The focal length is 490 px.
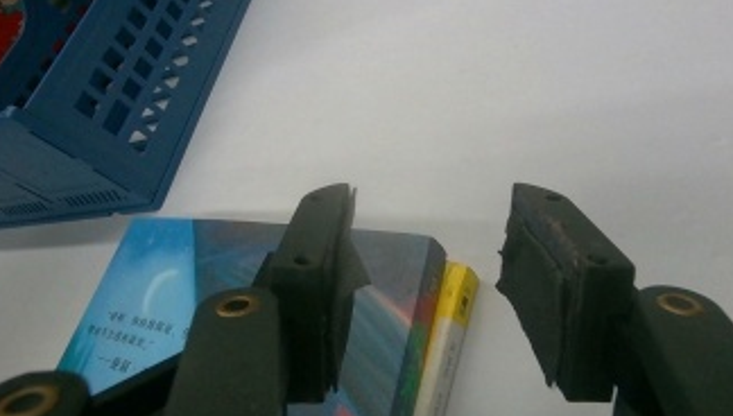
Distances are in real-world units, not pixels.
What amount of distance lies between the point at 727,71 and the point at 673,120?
0.028 m

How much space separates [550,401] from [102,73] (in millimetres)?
285

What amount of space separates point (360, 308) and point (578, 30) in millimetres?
162

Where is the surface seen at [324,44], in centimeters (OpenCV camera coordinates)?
(-2.7, -10.5, 31.3)

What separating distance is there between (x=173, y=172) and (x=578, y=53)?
0.811 ft

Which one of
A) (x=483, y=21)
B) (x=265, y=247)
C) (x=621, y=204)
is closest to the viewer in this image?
(x=621, y=204)

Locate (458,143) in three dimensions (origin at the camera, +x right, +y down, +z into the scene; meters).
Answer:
(0.042, -0.030, 0.223)

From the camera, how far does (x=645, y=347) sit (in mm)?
63

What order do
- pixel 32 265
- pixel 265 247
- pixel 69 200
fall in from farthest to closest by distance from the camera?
pixel 32 265 → pixel 69 200 → pixel 265 247

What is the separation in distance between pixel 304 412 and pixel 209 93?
10.15 inches

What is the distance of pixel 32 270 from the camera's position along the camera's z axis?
0.348 meters

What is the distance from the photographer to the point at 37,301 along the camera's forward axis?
32.6cm

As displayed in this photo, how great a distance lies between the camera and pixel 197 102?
0.341 meters

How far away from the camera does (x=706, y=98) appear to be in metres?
0.176

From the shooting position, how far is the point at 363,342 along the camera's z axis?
0.160 metres

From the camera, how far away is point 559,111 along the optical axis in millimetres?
204

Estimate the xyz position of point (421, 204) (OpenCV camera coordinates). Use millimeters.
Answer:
(25, -2, 216)

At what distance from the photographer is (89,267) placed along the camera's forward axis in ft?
1.039

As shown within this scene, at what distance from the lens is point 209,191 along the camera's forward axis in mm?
295

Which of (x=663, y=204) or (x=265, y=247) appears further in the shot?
(x=265, y=247)

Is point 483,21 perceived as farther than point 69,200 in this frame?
No

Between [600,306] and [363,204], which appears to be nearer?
[600,306]

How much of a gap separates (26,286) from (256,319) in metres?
0.350
